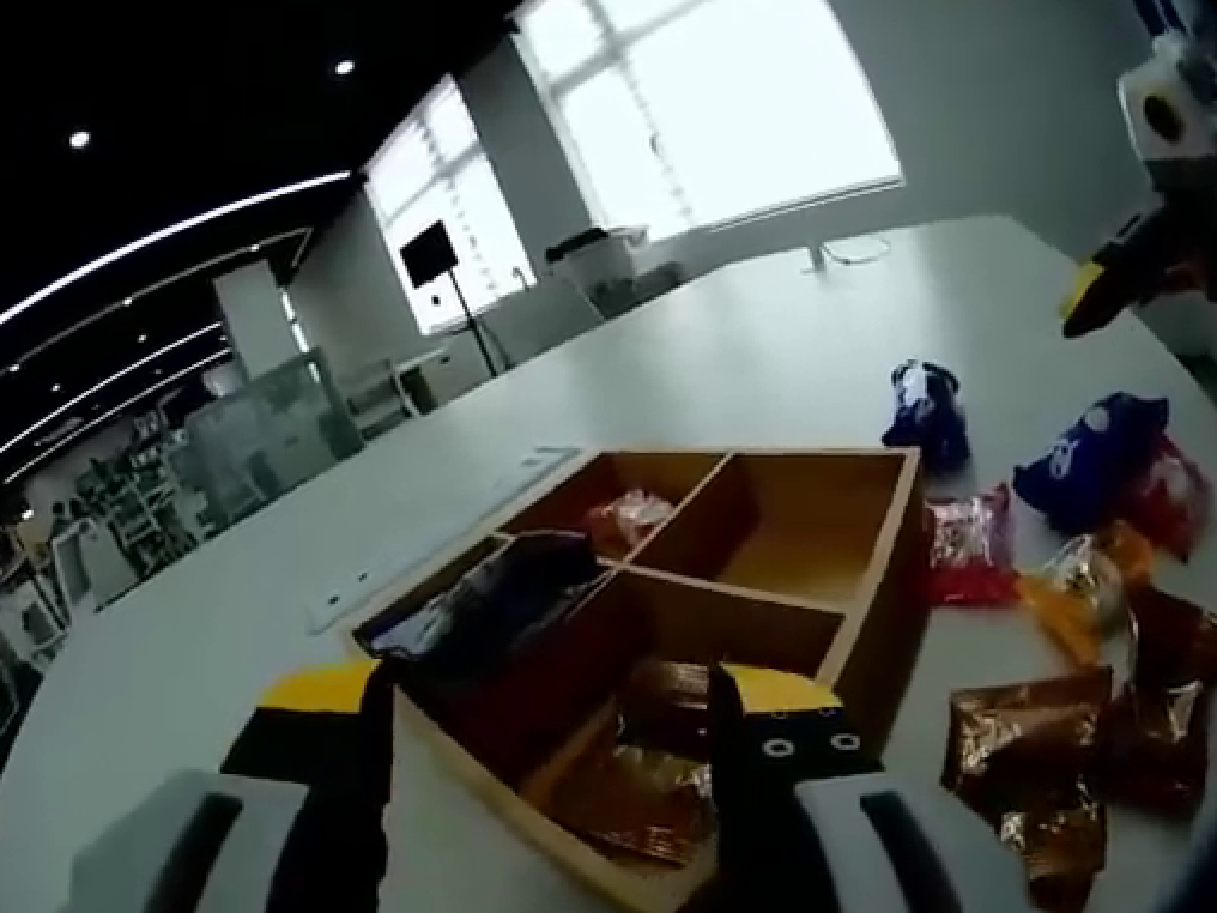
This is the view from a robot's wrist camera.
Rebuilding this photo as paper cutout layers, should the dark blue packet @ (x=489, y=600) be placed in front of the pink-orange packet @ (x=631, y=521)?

yes

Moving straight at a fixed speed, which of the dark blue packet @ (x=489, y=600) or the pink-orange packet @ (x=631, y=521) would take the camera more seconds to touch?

the pink-orange packet

